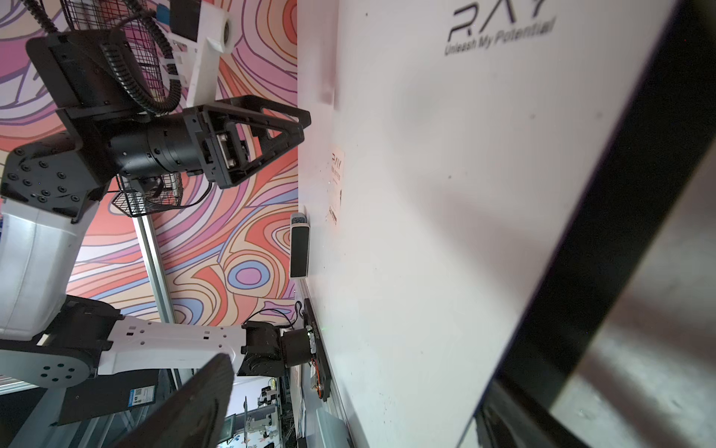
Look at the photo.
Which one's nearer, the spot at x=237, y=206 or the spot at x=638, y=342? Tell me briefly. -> The spot at x=638, y=342, by the look of it.
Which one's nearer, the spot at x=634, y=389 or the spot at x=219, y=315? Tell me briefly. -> The spot at x=634, y=389, by the look of it.
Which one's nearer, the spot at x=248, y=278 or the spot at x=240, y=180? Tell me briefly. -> The spot at x=240, y=180, by the look of it.
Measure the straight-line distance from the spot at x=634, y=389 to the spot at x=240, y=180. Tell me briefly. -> approx 251 mm
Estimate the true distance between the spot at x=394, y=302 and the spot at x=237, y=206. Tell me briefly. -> Roughly 613 mm in a straight line.
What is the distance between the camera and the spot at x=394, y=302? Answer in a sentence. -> The spot at x=394, y=302 sits about 166 mm away.
